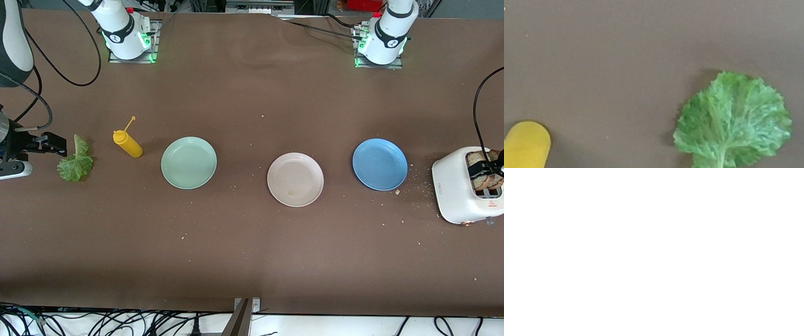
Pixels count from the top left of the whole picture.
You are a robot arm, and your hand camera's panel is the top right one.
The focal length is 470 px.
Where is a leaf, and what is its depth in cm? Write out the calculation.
Position in the image: (730, 127)
Edges: (680, 114), (752, 165)
Size in the image = sqrt((752 - 680)^2 + (165 - 114)^2) = 88 px
Real size: about 9.9 cm
Depth = focal length * real size / size in the image = 470 * 9.9 / 88 = 52.9 cm
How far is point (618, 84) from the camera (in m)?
0.50
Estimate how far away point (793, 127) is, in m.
0.52
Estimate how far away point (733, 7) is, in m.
0.49
